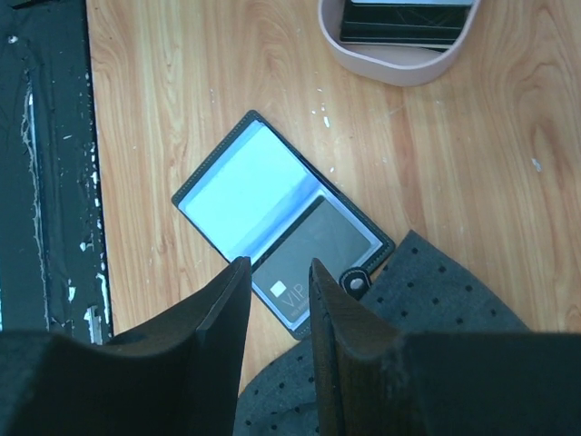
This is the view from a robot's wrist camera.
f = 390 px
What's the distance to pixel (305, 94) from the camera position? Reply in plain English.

It's 31.2 centimeters away.

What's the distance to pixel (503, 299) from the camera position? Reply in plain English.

It's 26.9 centimeters away.

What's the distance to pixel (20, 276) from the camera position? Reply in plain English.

It's 36.8 centimeters away.

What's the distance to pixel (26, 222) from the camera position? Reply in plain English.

It's 37.0 centimeters away.

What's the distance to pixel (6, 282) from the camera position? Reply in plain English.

It's 37.2 centimeters away.

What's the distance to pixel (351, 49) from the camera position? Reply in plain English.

It's 29.9 centimeters away.

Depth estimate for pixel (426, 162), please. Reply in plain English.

It's 28.6 centimeters away.

